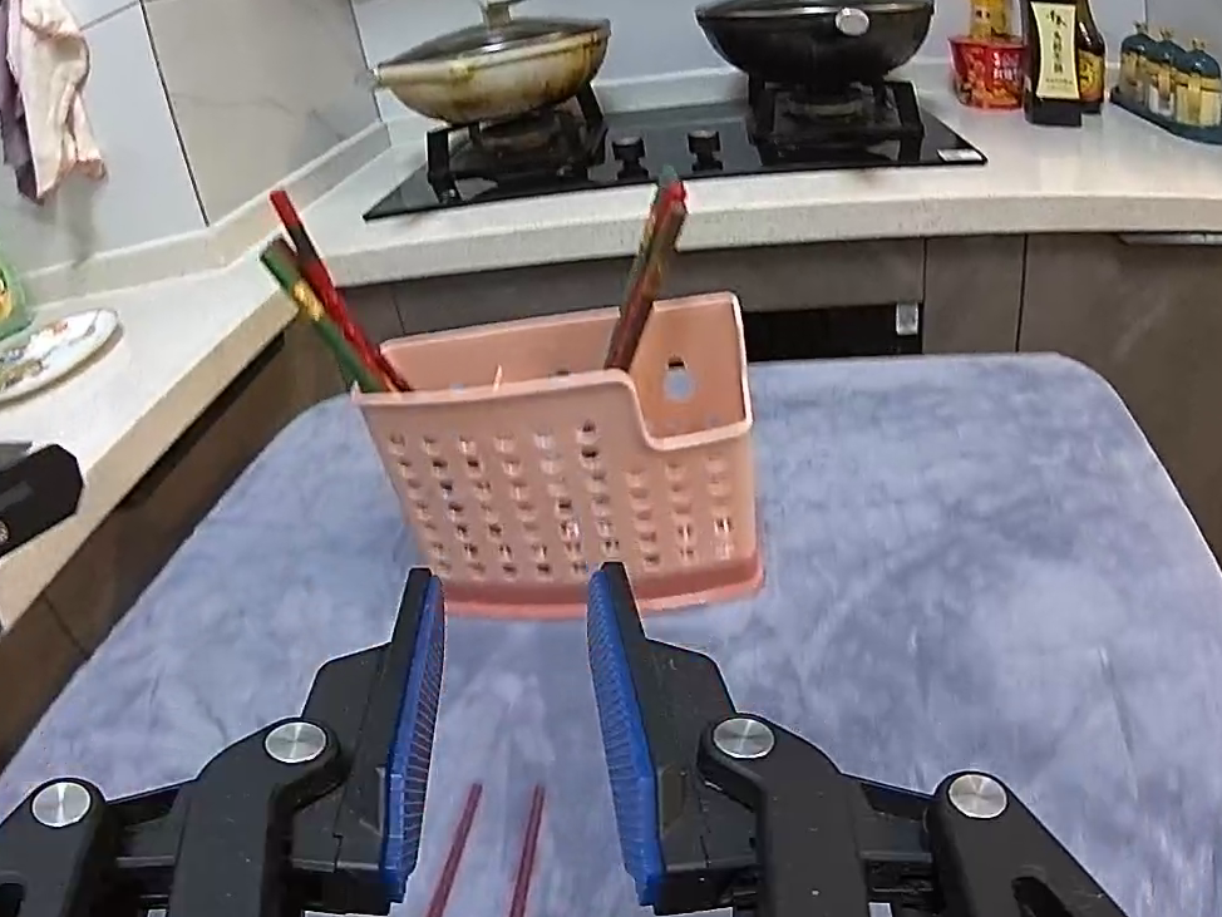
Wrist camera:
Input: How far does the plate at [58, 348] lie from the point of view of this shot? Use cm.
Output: About 78.3 centimeters.
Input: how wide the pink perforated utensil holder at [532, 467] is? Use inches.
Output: Around 7.0 inches across.
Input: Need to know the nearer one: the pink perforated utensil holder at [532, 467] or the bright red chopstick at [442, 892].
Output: It looks like the bright red chopstick is nearer.
